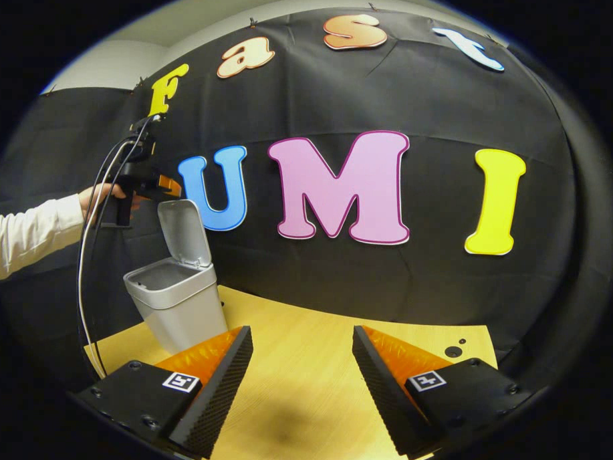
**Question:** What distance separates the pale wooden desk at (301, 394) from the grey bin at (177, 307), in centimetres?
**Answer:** 38.2 centimetres

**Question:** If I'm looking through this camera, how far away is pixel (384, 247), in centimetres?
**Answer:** 54.1 centimetres

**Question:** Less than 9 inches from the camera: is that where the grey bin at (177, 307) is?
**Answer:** Nope

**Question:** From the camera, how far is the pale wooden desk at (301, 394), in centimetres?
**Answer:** 37.2 centimetres

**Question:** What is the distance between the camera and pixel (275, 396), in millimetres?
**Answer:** 362 millimetres

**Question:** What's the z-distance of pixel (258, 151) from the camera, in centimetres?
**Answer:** 57.8 centimetres

